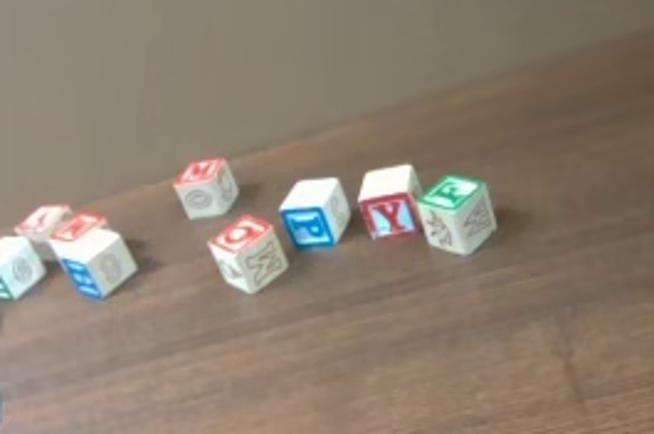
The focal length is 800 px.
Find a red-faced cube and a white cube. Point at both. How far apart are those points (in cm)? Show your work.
Red-faced cube: pixel (388, 188), depth ≈ 46.3 cm
White cube: pixel (248, 247), depth ≈ 45.7 cm
Gap across the image ≈ 8.7 cm
Depth gap = 46.3 - 45.7 = 0.6 cm
Total distance = √(gap across the image² + depth gap²) = √(8.7² + 0.6²) = 8.7 cm
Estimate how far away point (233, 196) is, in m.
0.569
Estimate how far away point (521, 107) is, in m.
0.571
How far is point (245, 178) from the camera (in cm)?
60.0
